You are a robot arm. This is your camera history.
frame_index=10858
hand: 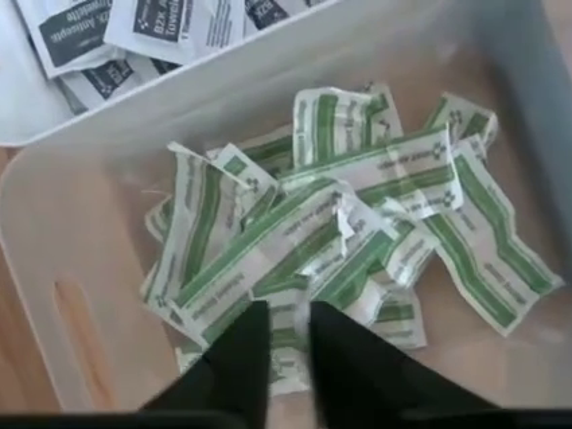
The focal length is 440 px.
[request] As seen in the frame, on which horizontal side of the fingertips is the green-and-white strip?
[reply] Left
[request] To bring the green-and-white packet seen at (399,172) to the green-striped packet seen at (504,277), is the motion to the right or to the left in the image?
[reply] Right
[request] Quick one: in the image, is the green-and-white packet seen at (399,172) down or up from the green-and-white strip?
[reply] Up
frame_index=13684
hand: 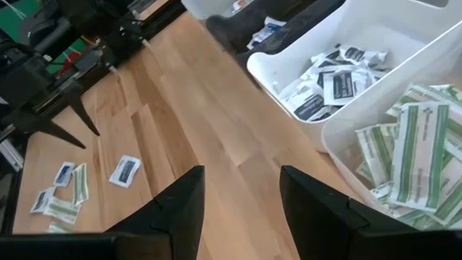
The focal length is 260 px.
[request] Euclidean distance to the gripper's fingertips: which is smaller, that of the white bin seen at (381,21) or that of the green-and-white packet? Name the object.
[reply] The green-and-white packet
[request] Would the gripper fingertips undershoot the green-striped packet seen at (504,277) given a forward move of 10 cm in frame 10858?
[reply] No
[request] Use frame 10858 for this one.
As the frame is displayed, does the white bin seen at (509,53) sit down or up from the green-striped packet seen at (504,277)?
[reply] Up
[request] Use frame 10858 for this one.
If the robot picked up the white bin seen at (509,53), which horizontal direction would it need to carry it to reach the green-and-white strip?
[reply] Left
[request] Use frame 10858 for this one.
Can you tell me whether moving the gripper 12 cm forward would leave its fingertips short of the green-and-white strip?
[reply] No
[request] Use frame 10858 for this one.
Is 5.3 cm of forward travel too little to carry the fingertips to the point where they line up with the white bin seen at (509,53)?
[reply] Yes
